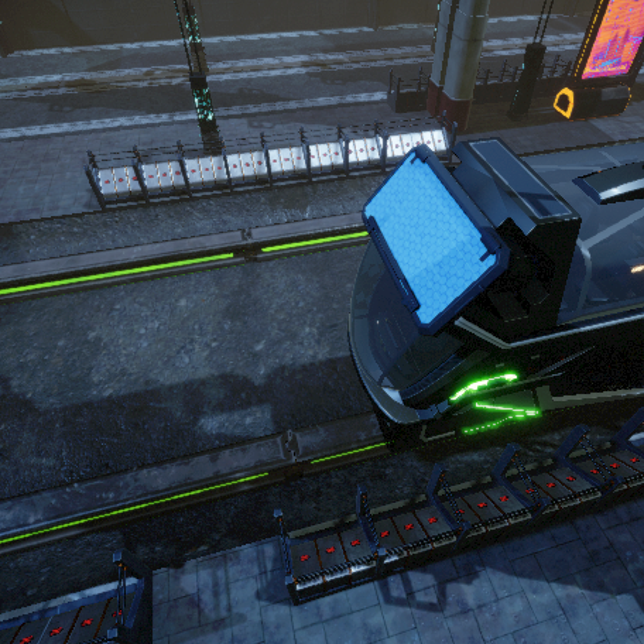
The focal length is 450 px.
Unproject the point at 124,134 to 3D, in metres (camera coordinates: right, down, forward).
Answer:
(-6.86, -6.60, 16.42)

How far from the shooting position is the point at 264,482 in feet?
28.5

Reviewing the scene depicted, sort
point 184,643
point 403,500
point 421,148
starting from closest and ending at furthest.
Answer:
1. point 421,148
2. point 184,643
3. point 403,500

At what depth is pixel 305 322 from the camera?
38.2ft

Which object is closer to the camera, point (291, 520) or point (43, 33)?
point (291, 520)

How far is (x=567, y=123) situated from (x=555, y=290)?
48.5 ft

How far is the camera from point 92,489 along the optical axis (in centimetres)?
822

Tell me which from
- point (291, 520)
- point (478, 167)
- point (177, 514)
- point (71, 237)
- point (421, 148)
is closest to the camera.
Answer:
point (478, 167)

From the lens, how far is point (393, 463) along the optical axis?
8891mm

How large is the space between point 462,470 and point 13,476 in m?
8.67

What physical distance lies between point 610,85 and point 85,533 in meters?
21.5

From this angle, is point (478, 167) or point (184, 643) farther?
point (184, 643)

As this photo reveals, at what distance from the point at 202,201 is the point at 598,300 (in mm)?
11128

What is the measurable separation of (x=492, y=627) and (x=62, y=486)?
290 inches

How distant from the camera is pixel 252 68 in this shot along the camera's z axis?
2049 cm

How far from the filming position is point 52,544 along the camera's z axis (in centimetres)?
830

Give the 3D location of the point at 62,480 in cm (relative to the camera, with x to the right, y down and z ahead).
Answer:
(-496, 307, 912)

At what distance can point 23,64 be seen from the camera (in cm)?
2118

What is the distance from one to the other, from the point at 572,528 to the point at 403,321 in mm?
4362

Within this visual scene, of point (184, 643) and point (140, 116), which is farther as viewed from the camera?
point (140, 116)

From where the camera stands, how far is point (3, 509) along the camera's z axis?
807 cm

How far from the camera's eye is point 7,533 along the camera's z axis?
7796 mm

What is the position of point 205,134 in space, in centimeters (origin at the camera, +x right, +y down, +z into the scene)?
(-363, -593, 1459)
